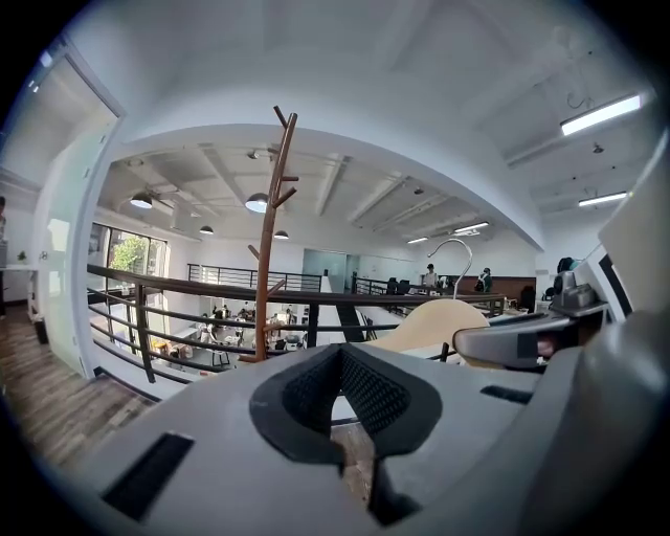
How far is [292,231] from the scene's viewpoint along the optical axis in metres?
6.04

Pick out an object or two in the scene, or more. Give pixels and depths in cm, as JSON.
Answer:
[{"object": "brown coat rack", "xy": [266, 262], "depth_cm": 46.6}]

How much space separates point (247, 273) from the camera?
605.0 centimetres

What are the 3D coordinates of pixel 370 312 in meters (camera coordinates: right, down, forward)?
(1.160, 1.569, 5.218)

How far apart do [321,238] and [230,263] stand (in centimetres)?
393.3

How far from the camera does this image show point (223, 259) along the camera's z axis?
5.75m

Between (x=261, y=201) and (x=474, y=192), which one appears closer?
(x=474, y=192)

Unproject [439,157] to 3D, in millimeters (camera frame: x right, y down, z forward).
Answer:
(1051, -1116, 1254)

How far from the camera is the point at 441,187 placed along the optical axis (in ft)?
4.93

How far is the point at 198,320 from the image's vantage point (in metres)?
0.85

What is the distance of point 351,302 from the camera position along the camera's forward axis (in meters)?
1.06

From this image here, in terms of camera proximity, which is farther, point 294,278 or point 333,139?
point 294,278

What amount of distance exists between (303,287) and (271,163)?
467.0cm

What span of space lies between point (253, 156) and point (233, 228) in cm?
450.1

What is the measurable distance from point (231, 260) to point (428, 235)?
27.190 ft

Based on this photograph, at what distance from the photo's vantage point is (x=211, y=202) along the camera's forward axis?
4.83 meters

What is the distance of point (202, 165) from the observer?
2.86 m
